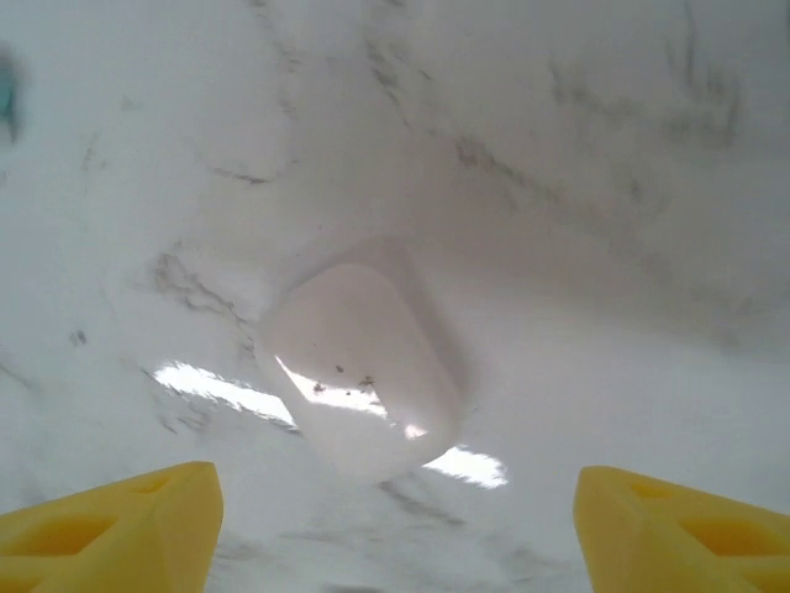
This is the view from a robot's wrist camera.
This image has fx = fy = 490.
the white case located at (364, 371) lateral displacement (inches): left by 0.3
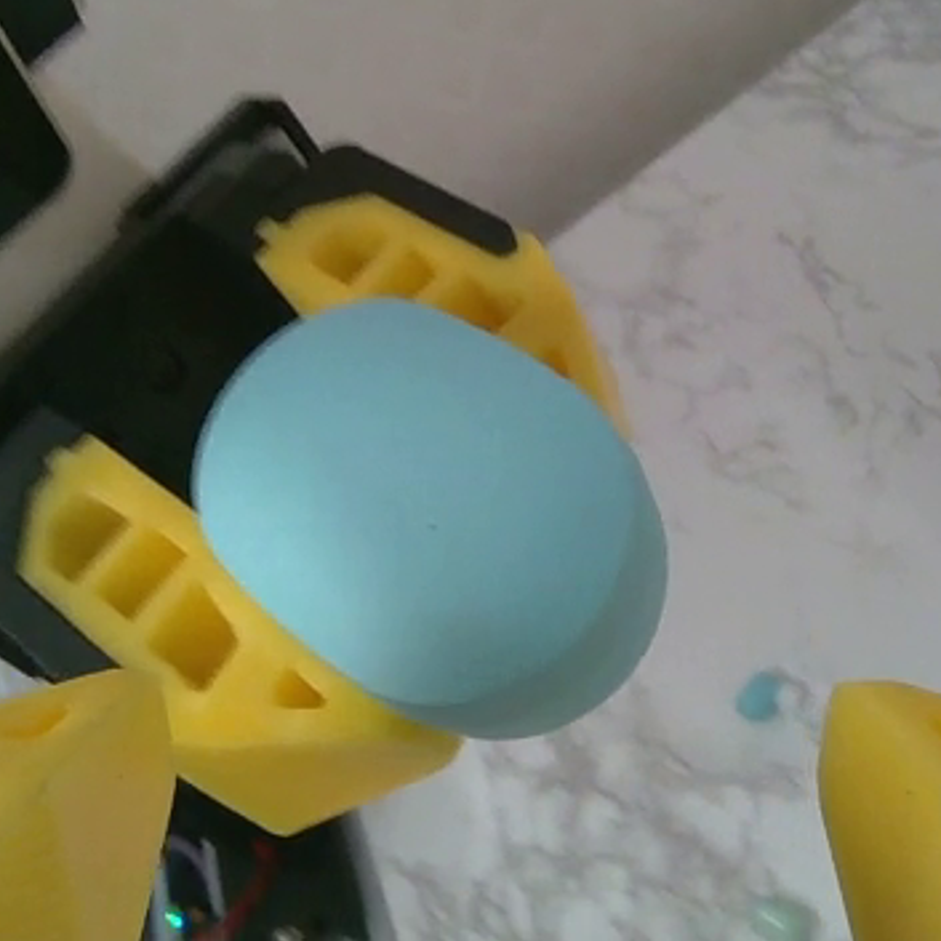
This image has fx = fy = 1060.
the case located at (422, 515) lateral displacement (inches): left by 0.3
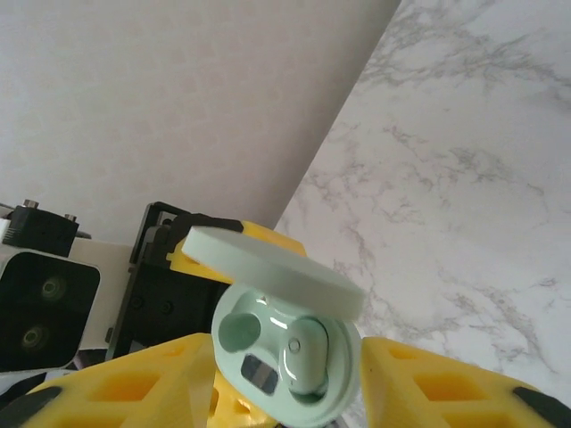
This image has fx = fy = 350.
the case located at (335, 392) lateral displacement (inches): right by 0.5
